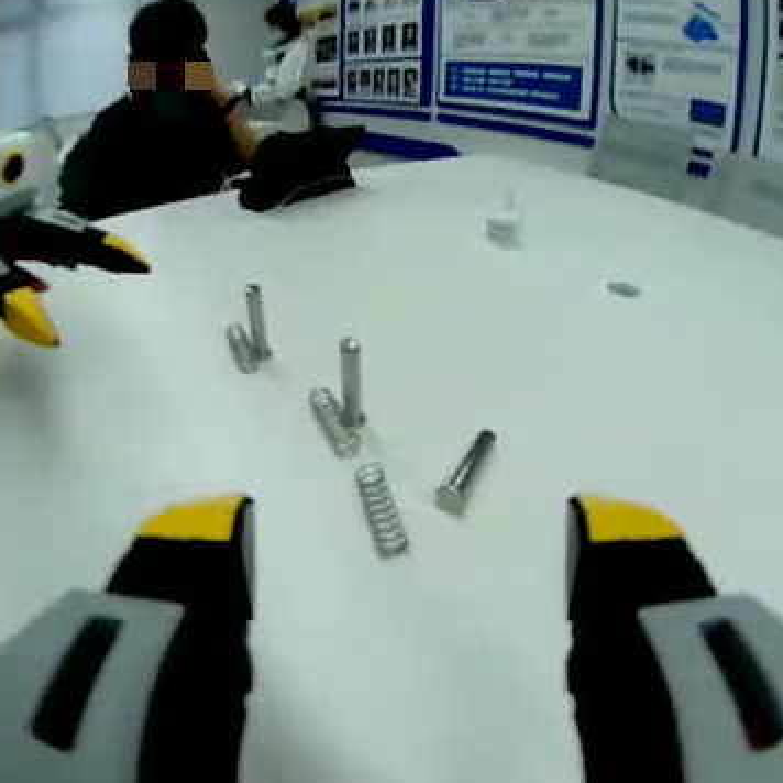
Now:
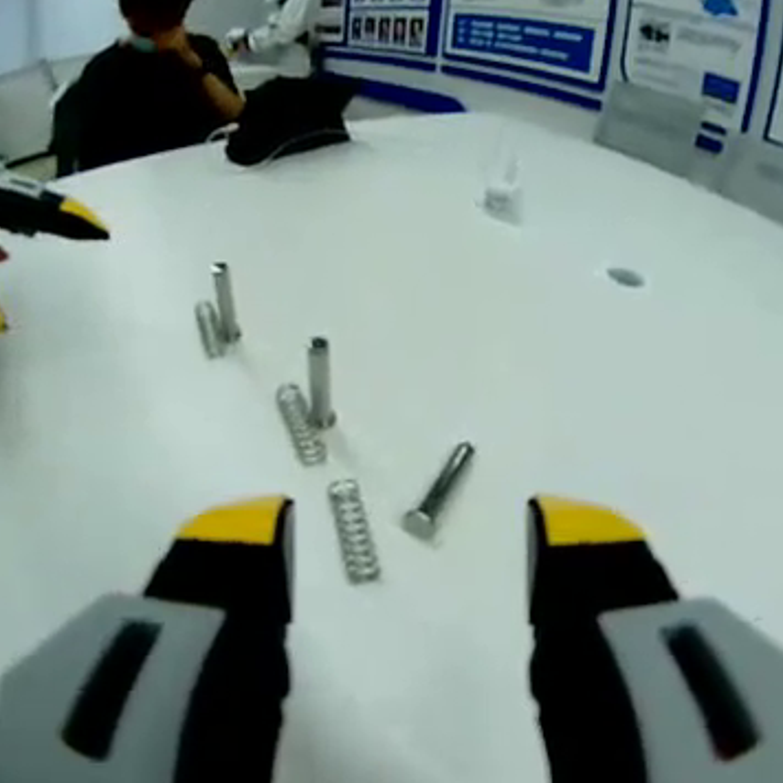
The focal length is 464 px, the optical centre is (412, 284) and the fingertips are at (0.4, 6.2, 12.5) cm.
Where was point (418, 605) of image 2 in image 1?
[446, 578]
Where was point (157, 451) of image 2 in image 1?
[197, 453]
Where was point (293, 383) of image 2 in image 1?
[325, 388]
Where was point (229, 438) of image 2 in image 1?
[266, 438]
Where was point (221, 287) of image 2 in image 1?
[252, 308]
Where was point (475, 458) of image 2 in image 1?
[496, 444]
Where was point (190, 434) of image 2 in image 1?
[228, 436]
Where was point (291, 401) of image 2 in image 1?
[324, 404]
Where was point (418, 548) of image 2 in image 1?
[448, 522]
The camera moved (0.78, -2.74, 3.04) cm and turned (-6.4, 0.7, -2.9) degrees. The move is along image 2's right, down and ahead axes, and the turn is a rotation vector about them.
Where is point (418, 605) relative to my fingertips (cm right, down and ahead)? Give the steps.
Same point in image 1: (446, 578)
Lens distortion: too large to triangulate
Depth ≈ 16.5 cm
Right of the camera ≈ 0.3 cm
Down from the camera ≈ 13.8 cm
From the fingertips = (right, down, depth) − fingertips = (0.3, 13.8, 16.5) − (0.4, 6.2, 12.5) = (-0.1, 7.6, 4.0) cm
Between the fingers? no
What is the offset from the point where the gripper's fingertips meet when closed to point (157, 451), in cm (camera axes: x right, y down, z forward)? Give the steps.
Same point in image 1: (197, 453)
Lens distortion: too large to triangulate
Depth ≈ 21.7 cm
Right of the camera ≈ -14.1 cm
Down from the camera ≈ 9.3 cm
From the fingertips = (right, down, depth) − fingertips = (-14.1, 9.3, 21.7) − (0.4, 6.2, 12.5) = (-14.5, 3.1, 9.2) cm
Between the fingers? no
